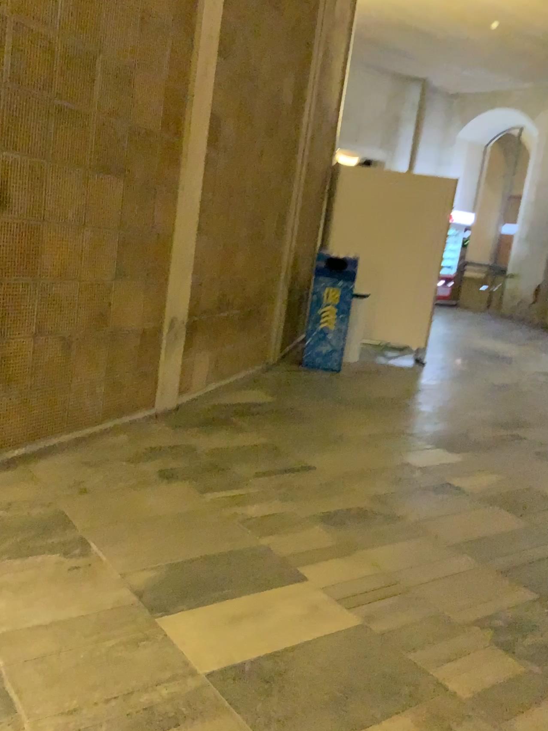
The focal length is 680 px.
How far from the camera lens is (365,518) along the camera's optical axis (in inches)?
118

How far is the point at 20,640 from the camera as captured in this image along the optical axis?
6.07 ft

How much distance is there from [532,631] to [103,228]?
97.4 inches

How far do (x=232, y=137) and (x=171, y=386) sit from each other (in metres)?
1.61

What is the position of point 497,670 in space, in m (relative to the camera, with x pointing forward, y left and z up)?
(2.03, -0.65, -0.89)

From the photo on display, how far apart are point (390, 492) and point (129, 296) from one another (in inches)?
65.4

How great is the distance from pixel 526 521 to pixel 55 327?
235cm

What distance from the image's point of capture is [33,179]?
2803mm

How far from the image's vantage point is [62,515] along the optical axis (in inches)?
103

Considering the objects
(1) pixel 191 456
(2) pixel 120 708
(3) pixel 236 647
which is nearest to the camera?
(2) pixel 120 708

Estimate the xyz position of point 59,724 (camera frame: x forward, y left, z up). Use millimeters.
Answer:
(1583, 492, -821)

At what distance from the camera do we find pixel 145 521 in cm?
268

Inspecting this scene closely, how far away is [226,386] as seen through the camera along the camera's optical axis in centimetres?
484

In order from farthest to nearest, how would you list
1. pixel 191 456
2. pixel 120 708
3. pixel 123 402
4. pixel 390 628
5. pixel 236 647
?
pixel 123 402, pixel 191 456, pixel 390 628, pixel 236 647, pixel 120 708

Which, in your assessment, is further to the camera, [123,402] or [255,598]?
[123,402]

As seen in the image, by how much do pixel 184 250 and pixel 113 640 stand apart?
2437mm

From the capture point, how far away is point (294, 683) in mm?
1841

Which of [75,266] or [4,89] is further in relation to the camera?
[75,266]

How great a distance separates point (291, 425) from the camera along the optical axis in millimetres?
4222

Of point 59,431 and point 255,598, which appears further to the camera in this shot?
point 59,431

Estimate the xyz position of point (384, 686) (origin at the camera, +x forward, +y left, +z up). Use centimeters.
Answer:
(188, -30, -87)

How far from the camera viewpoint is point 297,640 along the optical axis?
6.65 feet

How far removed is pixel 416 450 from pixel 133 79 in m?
2.55
